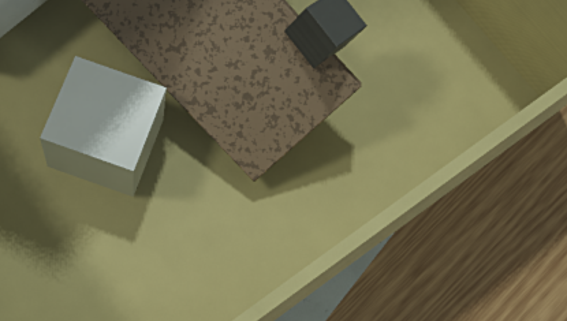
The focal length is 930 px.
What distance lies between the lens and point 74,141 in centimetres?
54.3

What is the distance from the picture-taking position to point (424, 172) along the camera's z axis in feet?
2.07

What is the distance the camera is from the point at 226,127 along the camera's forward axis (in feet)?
1.92

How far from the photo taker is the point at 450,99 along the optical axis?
65.1 cm

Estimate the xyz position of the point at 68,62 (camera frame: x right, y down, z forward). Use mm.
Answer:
(-144, -66, 616)

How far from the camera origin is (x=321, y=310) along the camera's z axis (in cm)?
59.1

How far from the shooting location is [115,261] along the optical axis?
1.894 ft

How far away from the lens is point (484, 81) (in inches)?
25.98

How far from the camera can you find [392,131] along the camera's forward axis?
63.7cm

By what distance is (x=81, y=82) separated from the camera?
556 mm
